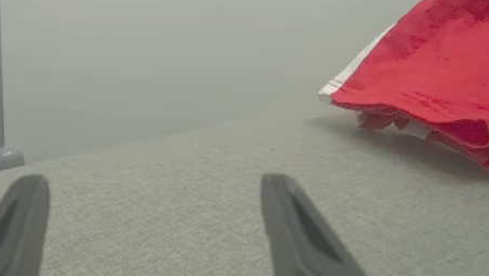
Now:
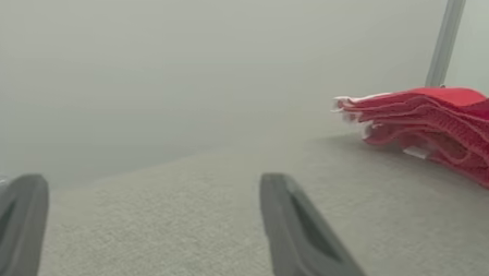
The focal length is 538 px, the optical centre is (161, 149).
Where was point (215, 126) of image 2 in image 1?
[223, 103]
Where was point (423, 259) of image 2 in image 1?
[449, 225]
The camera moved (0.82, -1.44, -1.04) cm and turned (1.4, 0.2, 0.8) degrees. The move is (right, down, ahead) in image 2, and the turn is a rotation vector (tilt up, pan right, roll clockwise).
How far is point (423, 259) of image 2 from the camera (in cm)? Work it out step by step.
Match in image 1: (449, 225)
Lens distortion: small
With the camera's turn undone = (449, 225) rotated by (-1.4, -0.2, -0.8) degrees = (449, 234)
Disparity in x = 449 − 423 = 26 px
Pixels from centre = 449 − 161 = 288 px
Depth = (focal length × move right − pixels from centre × move ahead) ÷ disparity = (538 × 0.82 − 288 × (-1.04)) ÷ 26 = (441.16 − (-299.52)) ÷ 26 = 740.68 ÷ 26 = 28.5 cm
